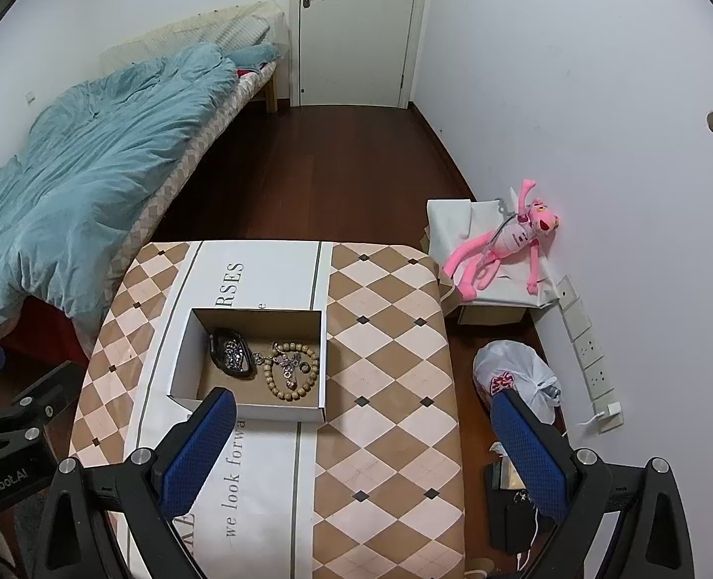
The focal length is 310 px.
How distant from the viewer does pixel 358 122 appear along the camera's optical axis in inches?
76.53

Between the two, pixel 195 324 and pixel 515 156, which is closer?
pixel 195 324

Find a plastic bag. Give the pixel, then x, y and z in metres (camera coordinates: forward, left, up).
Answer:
(519, 377), at (0.672, -0.410, -0.220)

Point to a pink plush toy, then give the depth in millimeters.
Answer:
[508,243], 831 millimeters

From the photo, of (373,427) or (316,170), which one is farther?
(316,170)

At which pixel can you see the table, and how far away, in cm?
(395, 353), 41.2 cm

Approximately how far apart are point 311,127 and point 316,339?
6.100 ft

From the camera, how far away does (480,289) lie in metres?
0.80

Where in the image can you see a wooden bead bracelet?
(291,373)

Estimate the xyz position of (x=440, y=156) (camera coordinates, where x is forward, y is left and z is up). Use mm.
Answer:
(1652, -494, 795)

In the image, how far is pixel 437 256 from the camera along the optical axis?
3.082 ft

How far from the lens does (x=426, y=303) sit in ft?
1.52

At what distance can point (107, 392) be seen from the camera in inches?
13.01

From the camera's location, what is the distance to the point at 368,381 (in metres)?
0.38

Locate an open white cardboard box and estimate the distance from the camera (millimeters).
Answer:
(182, 357), 321 millimeters

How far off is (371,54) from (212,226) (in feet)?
5.72

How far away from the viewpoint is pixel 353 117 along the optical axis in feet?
6.54

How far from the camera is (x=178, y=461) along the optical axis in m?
0.06

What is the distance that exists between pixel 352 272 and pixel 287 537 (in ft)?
1.29

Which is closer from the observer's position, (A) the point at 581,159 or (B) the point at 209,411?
(B) the point at 209,411

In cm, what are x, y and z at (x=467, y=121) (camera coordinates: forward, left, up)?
(126.3, -53.3, 82.5)

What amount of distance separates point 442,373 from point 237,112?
134.5 cm
